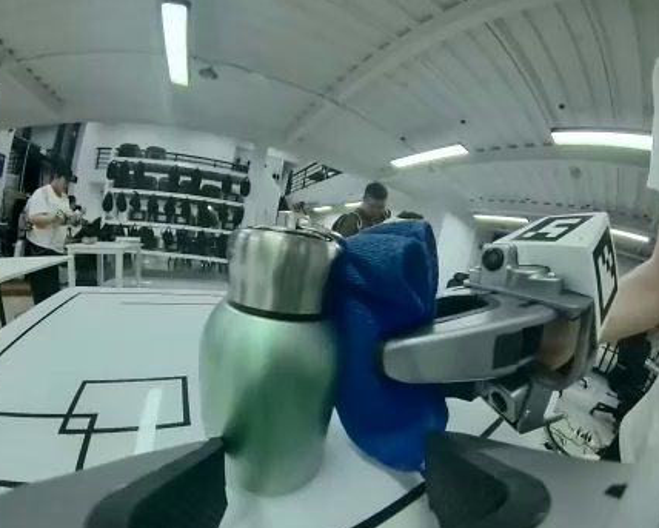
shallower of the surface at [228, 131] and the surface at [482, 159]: The surface at [482, 159]
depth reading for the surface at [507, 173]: 294 cm
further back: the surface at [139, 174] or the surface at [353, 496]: The surface at [139, 174]
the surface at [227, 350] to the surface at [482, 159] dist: 382 cm
